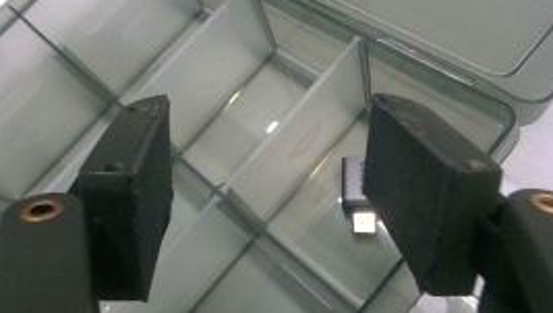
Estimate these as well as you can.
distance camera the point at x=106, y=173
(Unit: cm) 7.0 cm
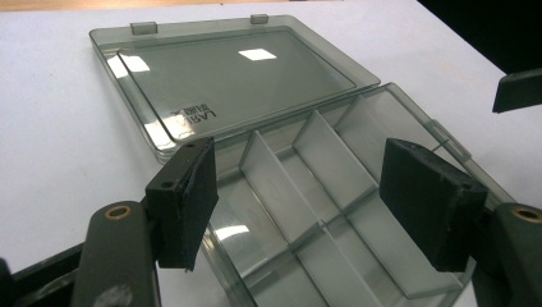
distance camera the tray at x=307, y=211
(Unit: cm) 14.2 cm
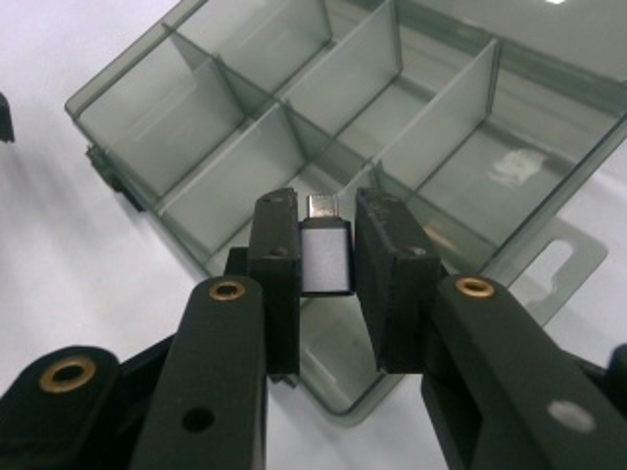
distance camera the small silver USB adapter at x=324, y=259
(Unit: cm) 10.1 cm
